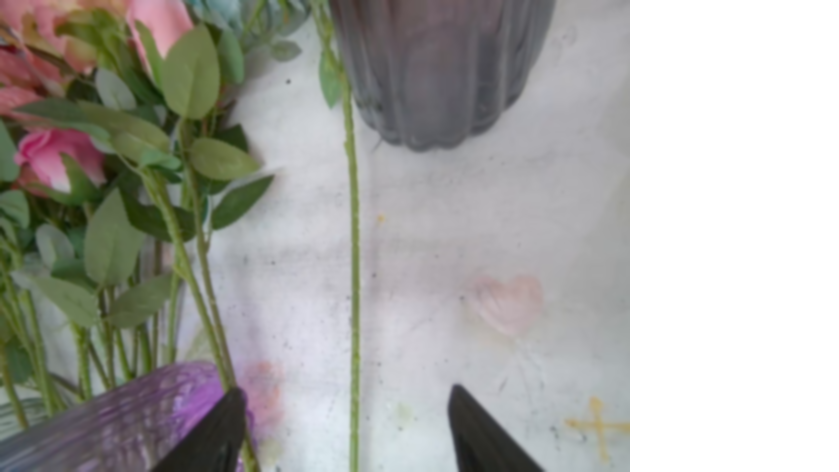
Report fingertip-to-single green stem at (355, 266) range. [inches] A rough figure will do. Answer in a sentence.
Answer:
Measured from the fingertips, the single green stem at (355, 266) is 4 in away.
